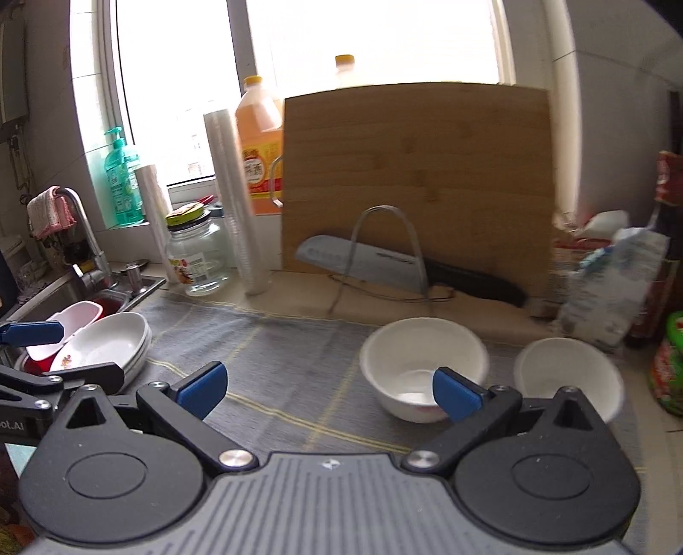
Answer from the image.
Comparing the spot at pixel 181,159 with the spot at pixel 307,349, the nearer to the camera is the spot at pixel 307,349.
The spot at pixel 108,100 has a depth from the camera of 650mm.
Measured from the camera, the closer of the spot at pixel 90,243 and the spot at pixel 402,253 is the spot at pixel 402,253.
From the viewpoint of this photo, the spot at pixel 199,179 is 714mm away.
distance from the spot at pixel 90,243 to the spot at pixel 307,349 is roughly 632mm
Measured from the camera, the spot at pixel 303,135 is 393mm away.
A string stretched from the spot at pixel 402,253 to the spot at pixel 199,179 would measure 591mm.
